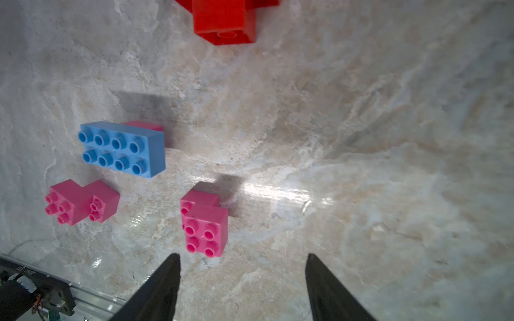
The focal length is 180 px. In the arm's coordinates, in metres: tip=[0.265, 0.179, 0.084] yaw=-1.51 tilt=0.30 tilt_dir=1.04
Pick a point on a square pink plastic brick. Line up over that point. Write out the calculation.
Square pink plastic brick: at (68, 199)
Spot straight below the gripper: (267, 196)
Gap right in the picture ≈ -0.193 m
Gap up in the picture ≈ -0.011 m
Picture right, in the arm's axes = (cos(yaw), sin(yaw)) = (cos(-1.51), sin(-1.51)) = (0.061, -0.998)
Picture up, in the arm's axes = (-sin(yaw), cos(yaw)) = (0.998, 0.061)
Move = gap right × picture right + gap up × picture up = -0.193 × (0.061, -0.998) + (-0.011) × (0.998, 0.061) = (-0.023, 0.192) m
Target = tip + move = (0.265, 0.179) + (-0.023, 0.192) = (0.242, 0.371) m
Length of the move = √((-0.023)² + 0.192²) = 0.193 m
Already lined up (within 0.02 m)? 0.193 ≥ 0.02, so no
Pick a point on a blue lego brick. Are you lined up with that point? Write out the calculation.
Blue lego brick: at (125, 148)
Spot straight below the gripper: (267, 196)
Gap right in the picture ≈ -0.105 m
Gap up in the picture ≈ 0.043 m
Picture right, in the arm's axes = (cos(yaw), sin(yaw)) = (cos(-1.51), sin(-1.51)) = (0.061, -0.998)
Picture up, in the arm's axes = (-sin(yaw), cos(yaw)) = (0.998, 0.061)
Move = gap right × picture right + gap up × picture up = -0.105 × (0.061, -0.998) + 0.043 × (0.998, 0.061) = (0.037, 0.107) m
Target = tip + move = (0.265, 0.179) + (0.037, 0.107) = (0.302, 0.286) m
Length of the move = √(0.037² + 0.107²) = 0.113 m
Lined up (within 0.02 m)? 0.113 ≥ 0.02, so no
